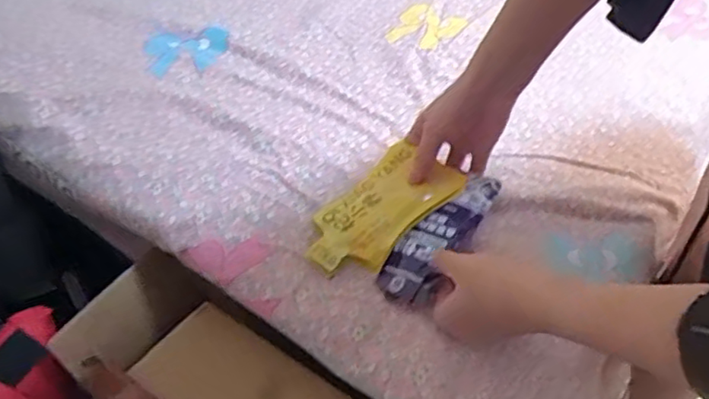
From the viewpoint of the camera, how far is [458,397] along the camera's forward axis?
1.478ft

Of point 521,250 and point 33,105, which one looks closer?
point 521,250

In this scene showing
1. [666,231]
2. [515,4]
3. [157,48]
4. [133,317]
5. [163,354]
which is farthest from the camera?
[157,48]

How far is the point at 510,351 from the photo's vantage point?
46.6 cm

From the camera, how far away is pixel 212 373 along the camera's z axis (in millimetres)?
523

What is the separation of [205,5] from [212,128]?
0.309 metres

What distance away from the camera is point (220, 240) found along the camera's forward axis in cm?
53.8

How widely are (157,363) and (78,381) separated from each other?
117mm

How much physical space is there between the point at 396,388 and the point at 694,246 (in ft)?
1.058

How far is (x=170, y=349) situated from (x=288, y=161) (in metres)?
0.210

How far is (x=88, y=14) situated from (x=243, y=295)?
1.590 feet

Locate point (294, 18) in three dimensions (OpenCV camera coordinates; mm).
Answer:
(-84, -253, 829)

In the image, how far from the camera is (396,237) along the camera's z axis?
527mm

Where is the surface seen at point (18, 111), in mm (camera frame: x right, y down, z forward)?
(-361, -94, 636)

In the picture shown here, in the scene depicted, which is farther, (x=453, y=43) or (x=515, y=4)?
(x=453, y=43)

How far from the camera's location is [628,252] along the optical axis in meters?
0.567

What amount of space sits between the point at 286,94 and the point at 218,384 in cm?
34.0

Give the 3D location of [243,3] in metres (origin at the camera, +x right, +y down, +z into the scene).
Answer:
(-0.160, -0.281, 0.850)

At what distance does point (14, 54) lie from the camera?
70.5cm

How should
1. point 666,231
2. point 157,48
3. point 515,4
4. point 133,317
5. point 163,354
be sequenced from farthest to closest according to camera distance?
point 157,48 → point 666,231 → point 133,317 → point 163,354 → point 515,4

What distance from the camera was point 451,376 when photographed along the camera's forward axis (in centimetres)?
45.9

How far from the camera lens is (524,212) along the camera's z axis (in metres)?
0.576

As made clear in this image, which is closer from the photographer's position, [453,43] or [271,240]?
[271,240]
